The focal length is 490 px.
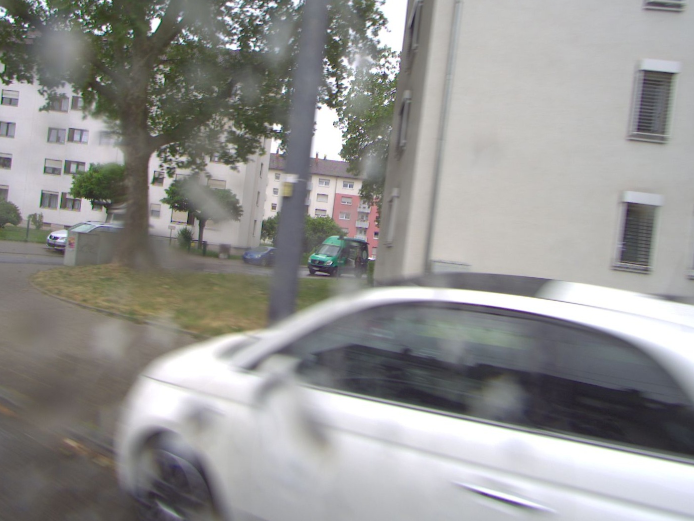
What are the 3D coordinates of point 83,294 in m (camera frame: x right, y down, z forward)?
(-4.90, 0.62, 8.87)

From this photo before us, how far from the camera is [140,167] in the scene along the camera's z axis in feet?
42.4

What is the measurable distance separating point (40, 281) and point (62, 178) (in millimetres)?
38211

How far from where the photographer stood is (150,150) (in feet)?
43.2

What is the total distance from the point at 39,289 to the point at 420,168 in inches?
320

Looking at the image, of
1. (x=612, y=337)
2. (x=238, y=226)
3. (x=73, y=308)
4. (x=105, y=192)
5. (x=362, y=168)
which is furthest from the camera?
(x=238, y=226)

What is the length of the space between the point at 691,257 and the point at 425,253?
17.9ft

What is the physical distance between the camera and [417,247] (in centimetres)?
1068

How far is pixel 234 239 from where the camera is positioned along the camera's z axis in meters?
42.7

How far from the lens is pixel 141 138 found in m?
12.8

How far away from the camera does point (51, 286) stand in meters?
9.54

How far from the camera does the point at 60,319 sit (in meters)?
7.06

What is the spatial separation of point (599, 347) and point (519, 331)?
0.26 m

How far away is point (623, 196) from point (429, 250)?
4168mm

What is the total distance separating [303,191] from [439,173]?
4434 millimetres

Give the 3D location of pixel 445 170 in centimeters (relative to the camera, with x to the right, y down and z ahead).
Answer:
(210, -185, 1069)

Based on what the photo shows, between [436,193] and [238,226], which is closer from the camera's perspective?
[436,193]

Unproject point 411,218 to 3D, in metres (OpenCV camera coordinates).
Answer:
(1.36, -0.87, 10.68)

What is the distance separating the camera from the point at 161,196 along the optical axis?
137 ft

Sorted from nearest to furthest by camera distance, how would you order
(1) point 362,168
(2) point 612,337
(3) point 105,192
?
(2) point 612,337 < (3) point 105,192 < (1) point 362,168

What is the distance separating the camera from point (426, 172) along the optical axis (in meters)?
10.7

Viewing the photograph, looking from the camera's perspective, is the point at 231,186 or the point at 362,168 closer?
the point at 362,168

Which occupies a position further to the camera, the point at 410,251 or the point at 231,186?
the point at 231,186
